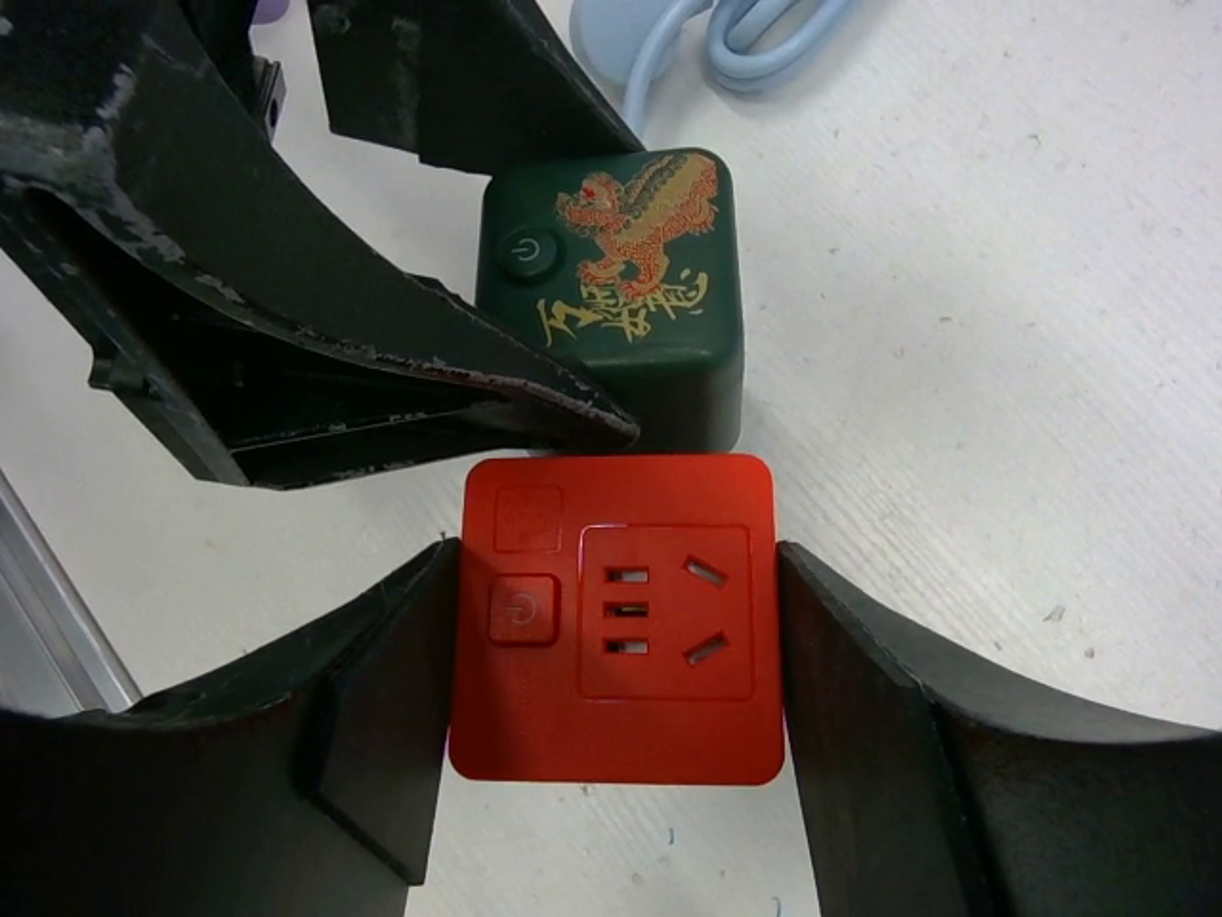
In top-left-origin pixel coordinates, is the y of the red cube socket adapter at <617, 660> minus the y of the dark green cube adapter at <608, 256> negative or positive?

Positive

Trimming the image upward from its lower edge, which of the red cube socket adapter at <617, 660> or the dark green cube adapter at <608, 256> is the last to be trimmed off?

The dark green cube adapter

